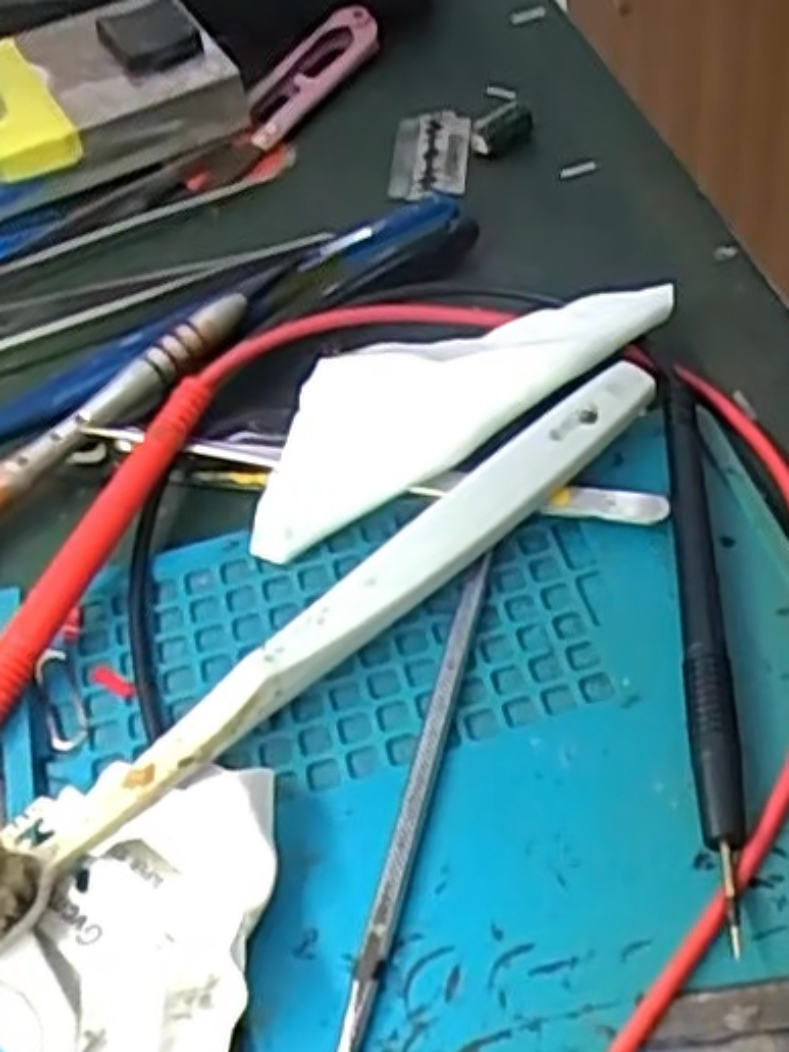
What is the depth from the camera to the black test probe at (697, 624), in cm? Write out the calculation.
Opposite edges: (667, 363), (735, 956)
True size parallel to the image plane ≈ 12.1 cm
Size in the image = √((735 − 667)² + (956 − 363)²) = 597 px
Focal length ≈ 1240 px
Distance from the camera = focal length × true size ÷ size in the image = 1240 × 12.1 ÷ 597 = 25.1 cm
